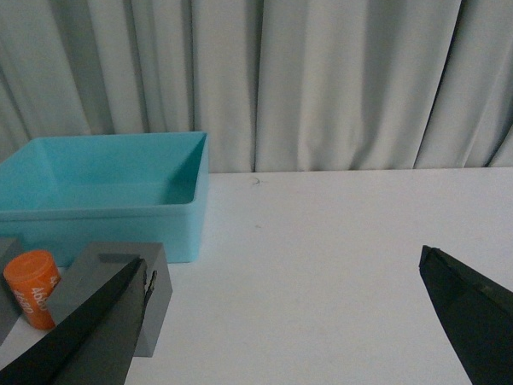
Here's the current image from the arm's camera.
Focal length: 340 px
the orange cylinder at pixel (31, 274) approach depth from the jaw tips: 18 cm
sideways and up-down gripper shift to the orange cylinder at pixel (31, 274): left: 23 cm, down: 19 cm
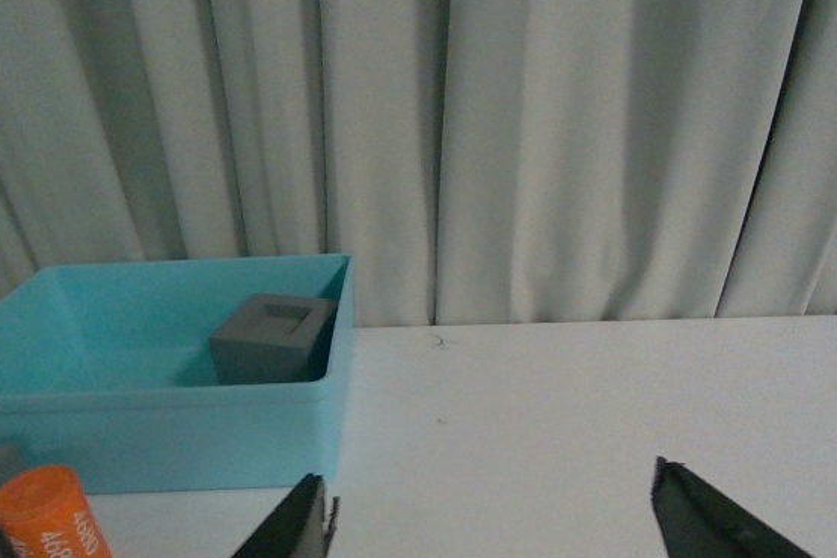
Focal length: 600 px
the orange cylinder at pixel (41, 508) approach depth from the jaw tips: 18 cm
sideways and up-down gripper shift to the orange cylinder at pixel (41, 508): left: 23 cm, down: 19 cm
